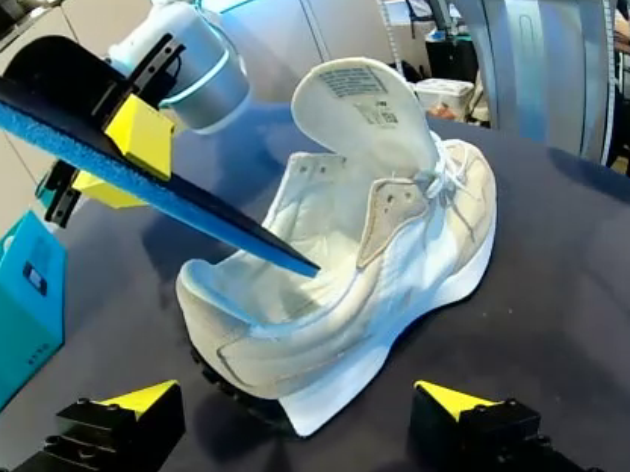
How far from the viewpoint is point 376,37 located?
234.7 centimetres

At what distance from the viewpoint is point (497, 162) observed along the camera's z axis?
336 millimetres

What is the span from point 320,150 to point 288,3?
206.1 cm

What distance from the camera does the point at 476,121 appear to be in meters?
1.89

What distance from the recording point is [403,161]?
196 mm

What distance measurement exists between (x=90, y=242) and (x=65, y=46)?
0.54 metres

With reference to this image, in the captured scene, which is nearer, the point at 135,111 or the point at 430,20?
the point at 135,111

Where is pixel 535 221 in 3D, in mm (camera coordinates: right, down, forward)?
(210, -19, 253)

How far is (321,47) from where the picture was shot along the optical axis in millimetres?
2172

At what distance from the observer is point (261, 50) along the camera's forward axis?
6.425ft

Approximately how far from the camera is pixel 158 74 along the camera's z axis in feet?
0.53

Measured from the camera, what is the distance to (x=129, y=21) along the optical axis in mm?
1481

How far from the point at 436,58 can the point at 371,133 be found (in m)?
2.55

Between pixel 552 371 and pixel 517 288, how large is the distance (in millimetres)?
74

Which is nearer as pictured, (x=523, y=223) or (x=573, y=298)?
(x=573, y=298)

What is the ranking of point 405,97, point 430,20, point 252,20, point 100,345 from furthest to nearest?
point 430,20 → point 252,20 → point 100,345 → point 405,97

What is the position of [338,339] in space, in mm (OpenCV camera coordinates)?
(12, 52, 156)

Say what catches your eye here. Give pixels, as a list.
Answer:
- shoe [349,274]
